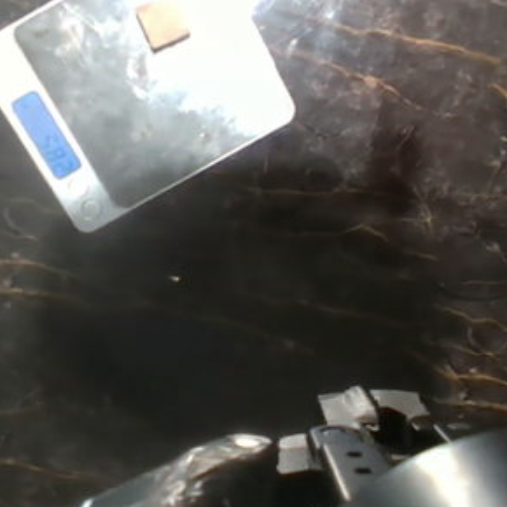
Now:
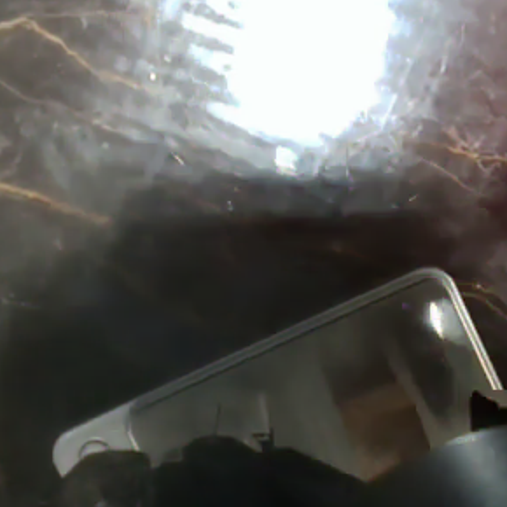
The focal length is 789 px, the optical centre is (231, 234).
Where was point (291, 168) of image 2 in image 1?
out of view
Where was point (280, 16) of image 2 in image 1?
out of view
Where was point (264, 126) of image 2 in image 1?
out of view
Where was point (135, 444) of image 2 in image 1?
[21, 50]
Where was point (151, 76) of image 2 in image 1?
out of view
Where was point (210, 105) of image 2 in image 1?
out of view
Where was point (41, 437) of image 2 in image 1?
out of view
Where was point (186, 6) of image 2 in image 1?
out of view
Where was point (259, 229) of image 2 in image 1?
out of view
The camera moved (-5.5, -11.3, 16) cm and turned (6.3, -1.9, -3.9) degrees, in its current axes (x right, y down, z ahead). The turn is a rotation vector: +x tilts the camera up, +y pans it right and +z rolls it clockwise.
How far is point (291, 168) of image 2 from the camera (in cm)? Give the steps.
Match in image 1: out of view, so can't triangulate
Depth by eye ≈ 23.1 cm
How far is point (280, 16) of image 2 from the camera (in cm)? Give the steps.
Match in image 1: out of view, so can't triangulate
Depth by eye ≈ 22.6 cm
